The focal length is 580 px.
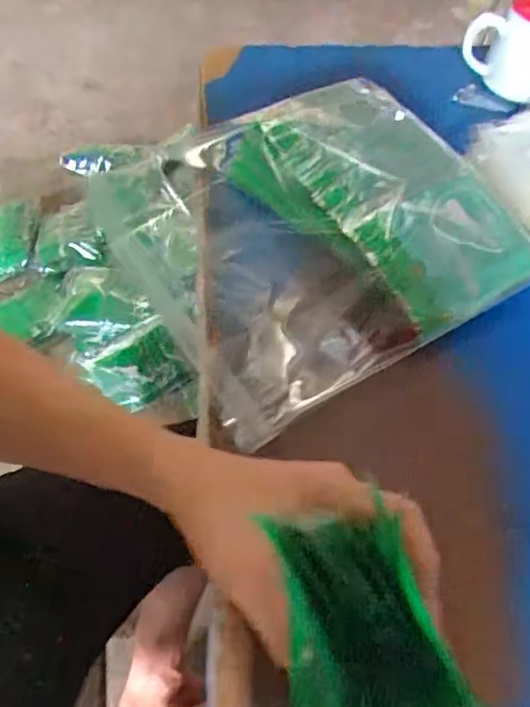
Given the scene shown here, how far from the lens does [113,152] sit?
1.541 m

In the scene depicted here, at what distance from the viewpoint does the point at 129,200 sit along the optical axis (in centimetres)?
139.0

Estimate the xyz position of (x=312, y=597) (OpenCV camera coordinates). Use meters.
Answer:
(0.018, 0.091, 0.225)

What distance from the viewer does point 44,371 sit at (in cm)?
38.4

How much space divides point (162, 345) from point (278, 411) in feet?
2.599

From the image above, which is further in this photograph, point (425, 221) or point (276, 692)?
point (425, 221)

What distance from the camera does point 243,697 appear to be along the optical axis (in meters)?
0.330

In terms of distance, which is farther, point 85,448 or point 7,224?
point 7,224

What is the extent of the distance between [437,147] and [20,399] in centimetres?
36.5

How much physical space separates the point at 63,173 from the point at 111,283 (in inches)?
20.53

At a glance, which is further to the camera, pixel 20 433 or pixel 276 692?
pixel 20 433

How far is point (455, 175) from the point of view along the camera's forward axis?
17.90 inches

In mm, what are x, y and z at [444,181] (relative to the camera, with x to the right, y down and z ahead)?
(143, -137, 449)

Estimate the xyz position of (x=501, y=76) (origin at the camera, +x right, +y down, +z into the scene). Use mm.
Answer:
(260, -304, 603)

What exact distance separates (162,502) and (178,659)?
0.627 metres

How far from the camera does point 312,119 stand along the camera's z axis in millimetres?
494

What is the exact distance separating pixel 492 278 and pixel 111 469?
30.7cm

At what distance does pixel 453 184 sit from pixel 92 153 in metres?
1.355

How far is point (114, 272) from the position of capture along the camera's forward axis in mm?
1282

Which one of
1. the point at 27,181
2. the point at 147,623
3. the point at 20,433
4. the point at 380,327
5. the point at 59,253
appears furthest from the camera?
the point at 27,181

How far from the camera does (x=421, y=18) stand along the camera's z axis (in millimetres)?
2138

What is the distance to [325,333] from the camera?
445mm

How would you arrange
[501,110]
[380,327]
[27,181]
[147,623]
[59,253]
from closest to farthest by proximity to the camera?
[380,327] < [501,110] < [147,623] < [59,253] < [27,181]
